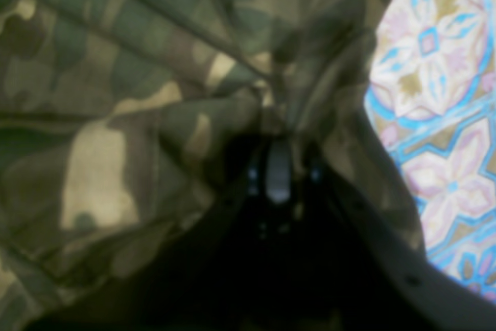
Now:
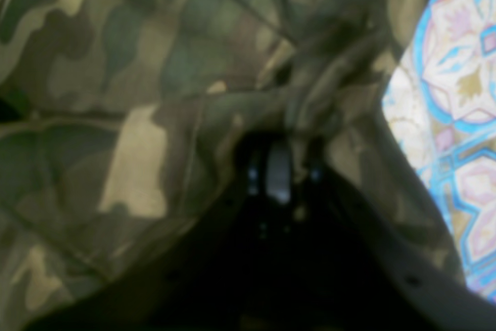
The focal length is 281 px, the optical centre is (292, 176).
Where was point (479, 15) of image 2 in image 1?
[417, 17]
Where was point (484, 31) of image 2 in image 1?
[422, 34]
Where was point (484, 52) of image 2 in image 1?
[422, 53]
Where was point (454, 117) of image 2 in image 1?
[397, 114]
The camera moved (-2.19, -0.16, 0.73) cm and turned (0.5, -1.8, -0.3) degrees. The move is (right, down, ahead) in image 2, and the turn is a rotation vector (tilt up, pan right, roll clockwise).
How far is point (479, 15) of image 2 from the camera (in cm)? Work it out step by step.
Same point in image 1: (417, 17)
Lens distortion: small
Corrected for the turn = (417, 17) rotated by (-0.5, 1.8, 0.3) degrees = (428, 19)
Disparity in x = 428 - 479 = -51 px
Pixels from centre = 428 - 292 = 136 px
Depth = (focal length * move right - pixels from centre * move ahead) / disparity = (281 * (-2.19) - 136 * 0.73) / (-51) = (-615.39 - 99.28) / (-51) = -714.67 / (-51) = 14.0 cm
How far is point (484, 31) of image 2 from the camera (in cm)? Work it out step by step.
Same point in image 1: (422, 34)
Lens distortion: small
Corrected for the turn = (422, 34) rotated by (-0.5, 1.8, 0.3) degrees = (433, 36)
Disparity in x = 433 - 484 = -51 px
Pixels from centre = 433 - 292 = 141 px
Depth = (focal length * move right - pixels from centre * move ahead) / disparity = (281 * (-2.19) - 141 * 0.73) / (-51) = (-615.39 - 102.93) / (-51) = -718.32 / (-51) = 14.1 cm
